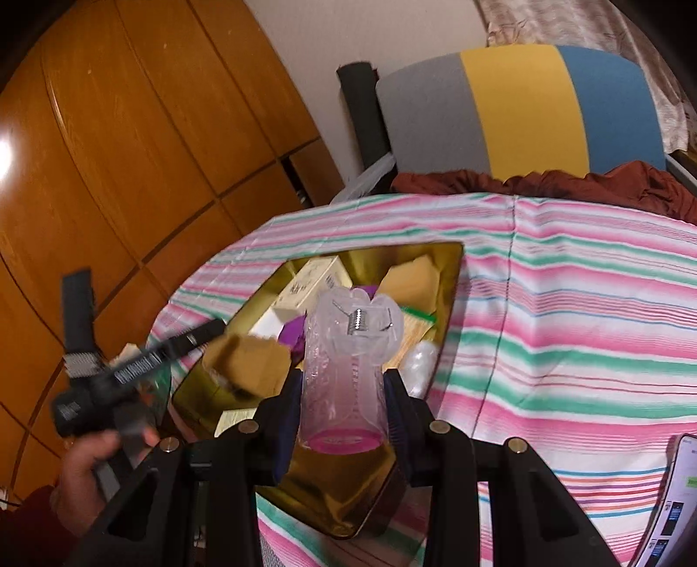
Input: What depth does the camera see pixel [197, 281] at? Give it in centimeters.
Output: 73.6 cm.
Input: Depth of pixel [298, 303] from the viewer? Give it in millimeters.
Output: 298 mm.
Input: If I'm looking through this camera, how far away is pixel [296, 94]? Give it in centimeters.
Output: 110.9 cm.
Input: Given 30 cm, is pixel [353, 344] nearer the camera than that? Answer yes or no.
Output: Yes.
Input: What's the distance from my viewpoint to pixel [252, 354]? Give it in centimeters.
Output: 22.7 cm.
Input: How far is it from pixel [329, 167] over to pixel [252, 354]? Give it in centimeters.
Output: 140.3 cm.
